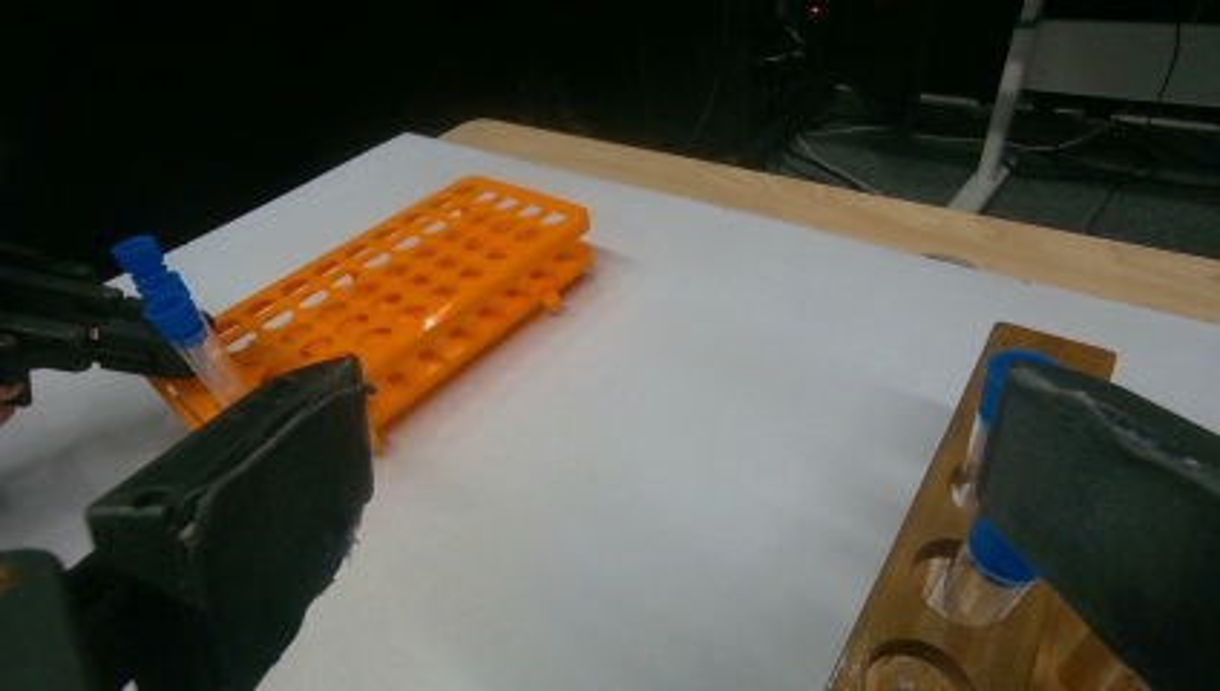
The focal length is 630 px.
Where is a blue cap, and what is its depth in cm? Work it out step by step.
Pixel: (1002, 565)
Opposite edges: (971, 533), (1018, 583)
Size in the image = sqrt((1018 - 971)^2 + (583 - 533)^2) = 69 px
True size ≈ 1.3 cm
Distance = focal length * true size / size in the image = 630 * 1.3 / 69 = 11.9 cm
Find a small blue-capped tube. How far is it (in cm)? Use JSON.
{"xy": [171, 312], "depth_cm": 24.1}
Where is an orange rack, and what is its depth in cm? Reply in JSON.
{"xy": [410, 297], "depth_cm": 34.7}
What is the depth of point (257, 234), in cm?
54.7
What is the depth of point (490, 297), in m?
0.351
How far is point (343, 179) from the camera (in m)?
0.612
